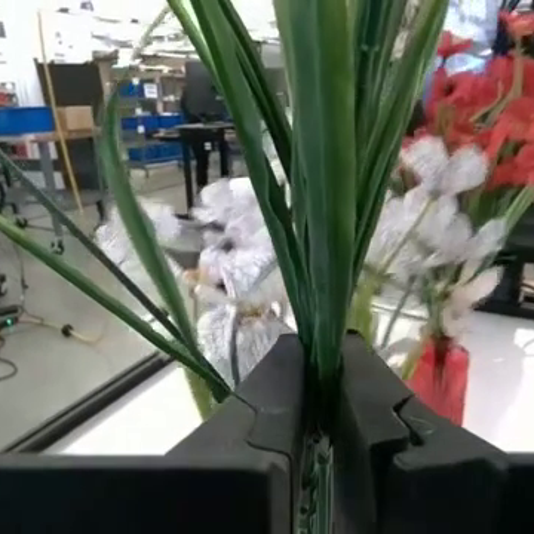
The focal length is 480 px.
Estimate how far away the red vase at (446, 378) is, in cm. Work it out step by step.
Physical size ≈ 4.6 cm
Opposite edges: (417, 366), (466, 387)
Size in pixels = √((466 − 417)² + (387 − 366)²) = 53 px
Distance from the camera = focal length × physical size ÷ size in pixels = 480 × 4.6 ÷ 53 = 41.7 cm
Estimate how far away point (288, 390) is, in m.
0.076
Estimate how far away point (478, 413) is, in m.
0.534
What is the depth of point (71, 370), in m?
2.440
